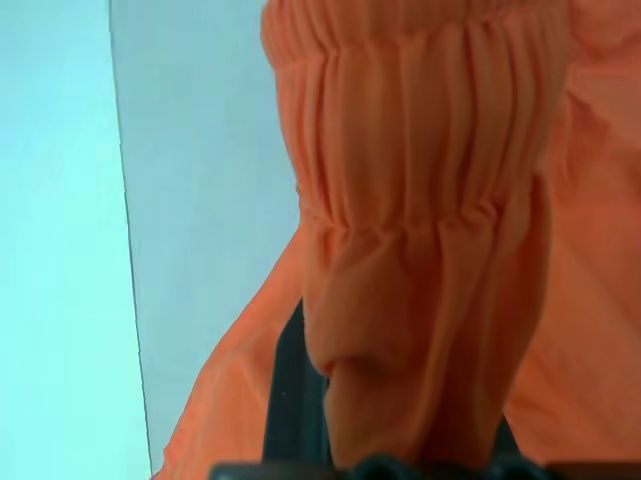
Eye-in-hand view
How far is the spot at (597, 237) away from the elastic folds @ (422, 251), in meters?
Looks like 0.149 m.
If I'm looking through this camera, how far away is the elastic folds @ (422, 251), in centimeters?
Approximately 7.2 cm.
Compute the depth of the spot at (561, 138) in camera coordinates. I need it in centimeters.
It's roughly 17.6 cm from the lens.
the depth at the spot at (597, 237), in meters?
0.175 m, roughly.
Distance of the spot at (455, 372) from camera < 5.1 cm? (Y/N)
N
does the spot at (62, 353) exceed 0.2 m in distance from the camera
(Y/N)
Y
